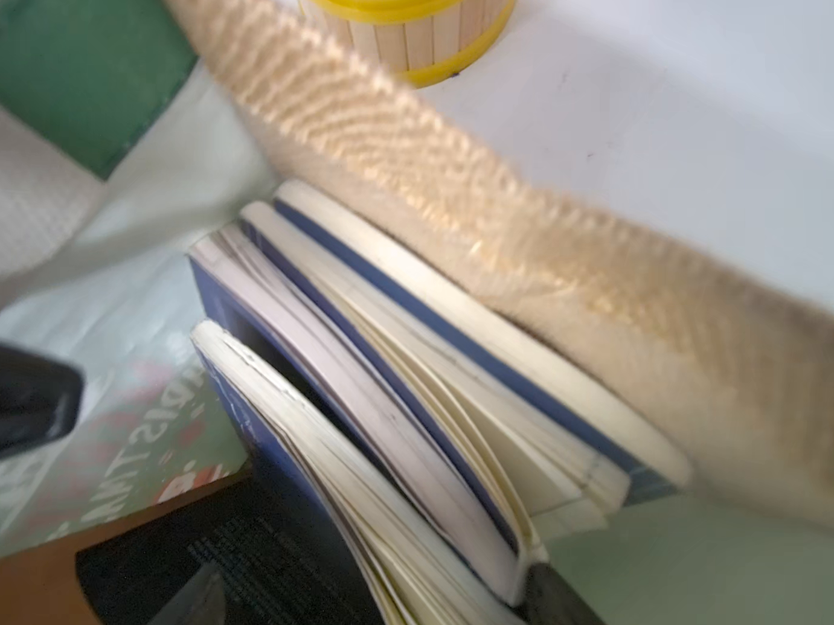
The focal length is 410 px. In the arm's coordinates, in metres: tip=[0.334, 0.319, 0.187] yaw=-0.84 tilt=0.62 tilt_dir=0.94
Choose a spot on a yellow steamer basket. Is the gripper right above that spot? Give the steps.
Yellow steamer basket: pixel (428, 34)
Where the gripper would land: (382, 572)
Error right in the picture ≈ 0.013 m
Error up in the picture ≈ 0.261 m
Picture right, in the arm's axes = (cos(yaw), sin(yaw)) = (cos(-0.84), sin(-0.84)) = (0.667, -0.745)
Picture up, in the arm's axes = (-sin(yaw), cos(yaw)) = (0.745, 0.667)
Move = error right * picture right + error up * picture up = 0.013 * (0.667, -0.745) + 0.261 * (0.745, 0.667) = (0.203, 0.164) m
New position = tip + move = (0.334, 0.319) + (0.203, 0.164) = (0.537, 0.483) m
Distance to move = sqrt(0.203^2 + 0.164^2) = 0.261 m
Lined up (within 0.02 m)? 0.261 >= 0.02, so no
